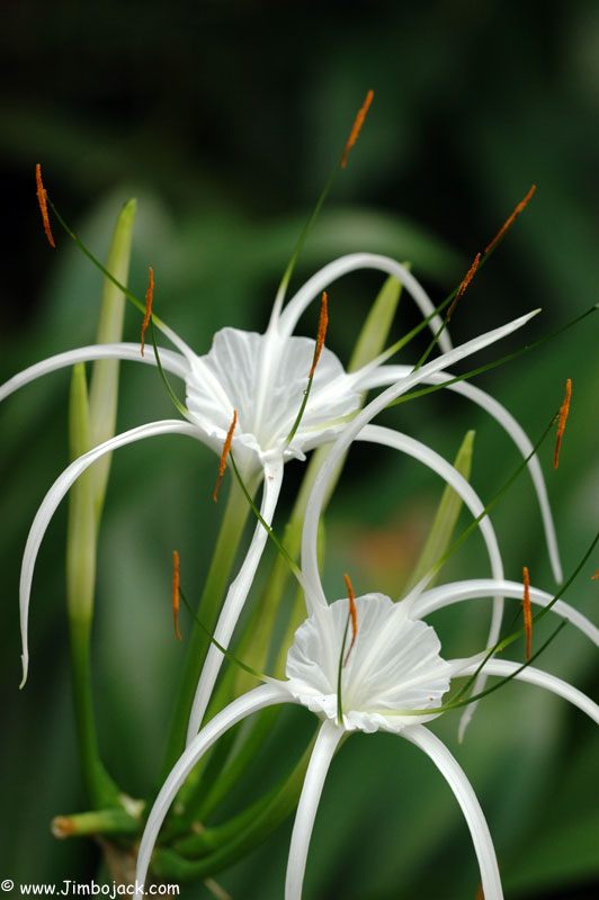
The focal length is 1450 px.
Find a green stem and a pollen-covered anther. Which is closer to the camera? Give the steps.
Green stem: pixel (207, 620), depth ≈ 33.0 cm
Pollen-covered anther: pixel (527, 613), depth ≈ 29.3 cm
Comparison: 29.3 < 33.0
Answer: pollen-covered anther
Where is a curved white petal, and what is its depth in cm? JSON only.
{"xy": [365, 421], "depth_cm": 29.0}
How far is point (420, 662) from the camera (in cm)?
31.3
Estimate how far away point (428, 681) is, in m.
0.311
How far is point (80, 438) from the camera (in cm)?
33.4
